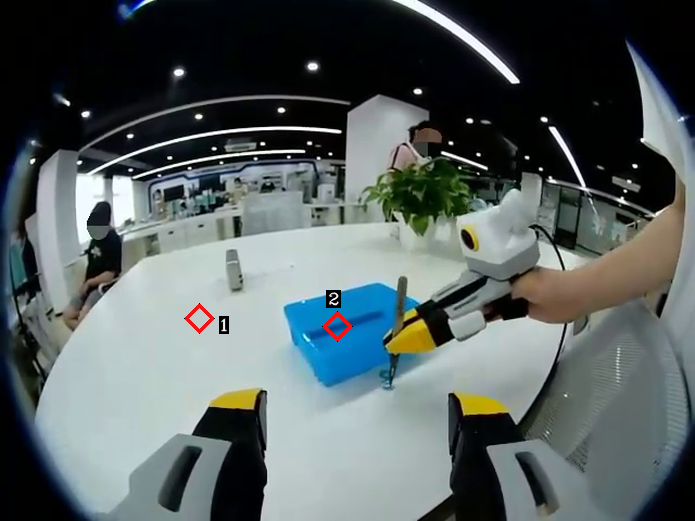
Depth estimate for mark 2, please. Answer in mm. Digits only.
342
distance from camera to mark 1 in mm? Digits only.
346
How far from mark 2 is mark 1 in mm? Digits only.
264
